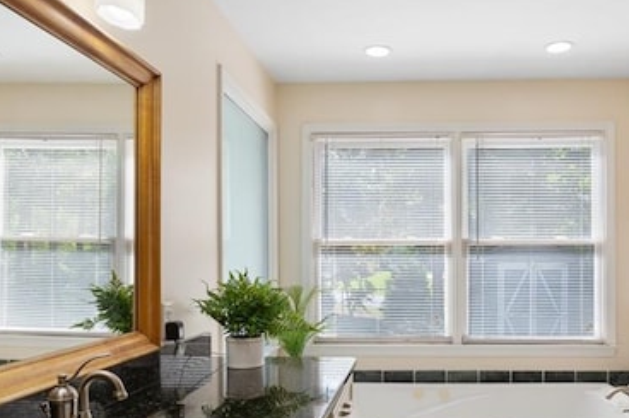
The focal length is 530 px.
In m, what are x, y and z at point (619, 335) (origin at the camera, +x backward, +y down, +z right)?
(-3.11, 0.80, 1.94)

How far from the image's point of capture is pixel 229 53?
2.77 m

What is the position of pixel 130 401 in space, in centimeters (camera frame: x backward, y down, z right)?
(-150, 53, -49)

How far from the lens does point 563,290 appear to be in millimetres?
3265

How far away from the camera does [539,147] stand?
133 inches

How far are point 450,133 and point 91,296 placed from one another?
2.53 meters

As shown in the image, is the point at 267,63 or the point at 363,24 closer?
the point at 363,24

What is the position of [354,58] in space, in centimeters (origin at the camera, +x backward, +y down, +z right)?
(-317, -86, 25)

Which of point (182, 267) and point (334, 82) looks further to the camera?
point (334, 82)

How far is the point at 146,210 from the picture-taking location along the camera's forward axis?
5.94 ft

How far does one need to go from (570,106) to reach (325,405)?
9.03ft

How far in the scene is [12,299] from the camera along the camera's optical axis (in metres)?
1.28

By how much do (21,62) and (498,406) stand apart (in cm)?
297

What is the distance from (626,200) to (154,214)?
2.84m

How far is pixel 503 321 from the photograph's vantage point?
10.9 ft

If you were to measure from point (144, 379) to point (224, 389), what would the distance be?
0.79ft

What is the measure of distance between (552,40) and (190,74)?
6.05 ft

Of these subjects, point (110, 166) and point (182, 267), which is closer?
point (110, 166)

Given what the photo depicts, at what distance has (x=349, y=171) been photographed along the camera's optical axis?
3.61 meters

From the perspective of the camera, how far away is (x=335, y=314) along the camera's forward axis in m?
3.54

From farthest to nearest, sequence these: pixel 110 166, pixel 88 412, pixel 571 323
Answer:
pixel 571 323 > pixel 110 166 > pixel 88 412

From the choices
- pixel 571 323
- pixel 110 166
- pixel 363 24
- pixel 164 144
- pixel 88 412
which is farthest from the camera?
pixel 571 323

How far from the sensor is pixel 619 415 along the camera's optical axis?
8.59 feet
